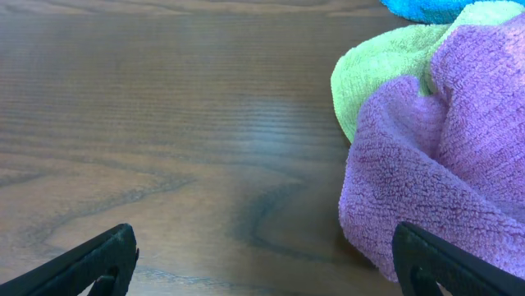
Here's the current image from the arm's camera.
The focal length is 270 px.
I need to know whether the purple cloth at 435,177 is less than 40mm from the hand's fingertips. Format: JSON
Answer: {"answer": false}
